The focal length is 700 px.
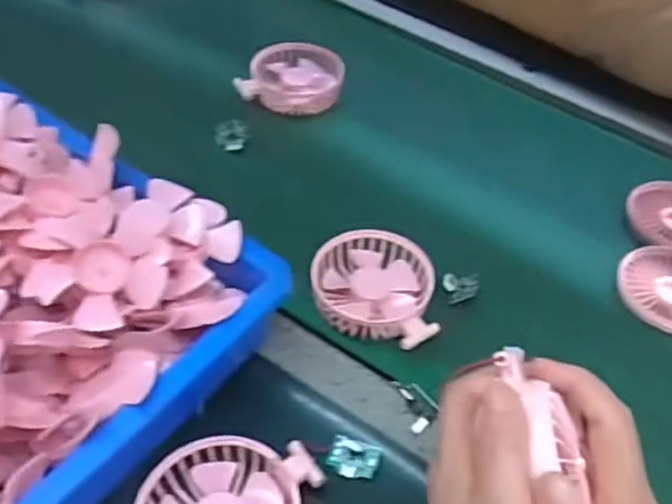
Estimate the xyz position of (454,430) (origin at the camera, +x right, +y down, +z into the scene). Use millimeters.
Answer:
(56, 84, 326)

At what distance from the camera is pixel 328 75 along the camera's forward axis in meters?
0.708

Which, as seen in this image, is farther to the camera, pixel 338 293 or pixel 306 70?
pixel 306 70

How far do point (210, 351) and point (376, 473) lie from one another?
0.423ft

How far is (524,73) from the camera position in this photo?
0.766 meters

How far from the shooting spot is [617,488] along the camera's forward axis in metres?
0.296

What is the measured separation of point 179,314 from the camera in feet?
1.388

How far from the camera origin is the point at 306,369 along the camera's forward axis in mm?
487

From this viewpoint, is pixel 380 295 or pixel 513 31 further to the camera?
pixel 513 31

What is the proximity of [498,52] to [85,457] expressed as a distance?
2.046ft

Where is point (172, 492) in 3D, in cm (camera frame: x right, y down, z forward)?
(-9.6, 14.1, 41.6)

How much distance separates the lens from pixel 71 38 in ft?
2.314

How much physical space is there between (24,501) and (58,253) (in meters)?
0.143

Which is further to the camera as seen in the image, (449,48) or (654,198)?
(449,48)

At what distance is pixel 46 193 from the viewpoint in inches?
17.36

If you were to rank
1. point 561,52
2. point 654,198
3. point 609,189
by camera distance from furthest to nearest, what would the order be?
1. point 561,52
2. point 609,189
3. point 654,198

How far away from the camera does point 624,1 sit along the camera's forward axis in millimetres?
691

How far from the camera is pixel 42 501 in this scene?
35.5 centimetres

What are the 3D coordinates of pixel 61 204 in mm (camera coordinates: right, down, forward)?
(-169, -29, 440)

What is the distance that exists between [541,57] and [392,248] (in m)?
0.364

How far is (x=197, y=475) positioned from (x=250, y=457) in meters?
0.034

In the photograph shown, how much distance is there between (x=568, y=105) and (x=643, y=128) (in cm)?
8.0

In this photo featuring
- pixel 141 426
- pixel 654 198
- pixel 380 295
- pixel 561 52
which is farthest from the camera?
pixel 561 52
